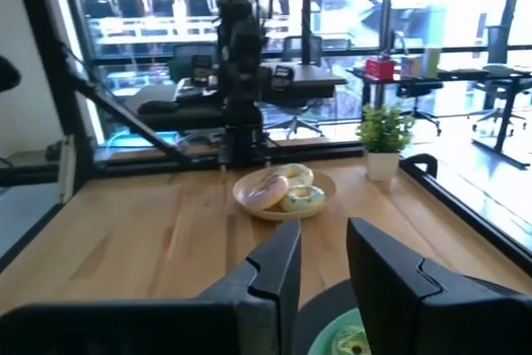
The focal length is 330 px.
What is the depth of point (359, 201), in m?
0.647
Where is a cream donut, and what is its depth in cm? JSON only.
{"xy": [295, 171], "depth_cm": 67.0}
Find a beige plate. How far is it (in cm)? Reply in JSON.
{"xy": [324, 183], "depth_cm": 66.2}
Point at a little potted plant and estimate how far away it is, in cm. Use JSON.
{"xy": [385, 128], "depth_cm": 67.8}
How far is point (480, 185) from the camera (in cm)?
262.3
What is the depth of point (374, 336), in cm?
8.2
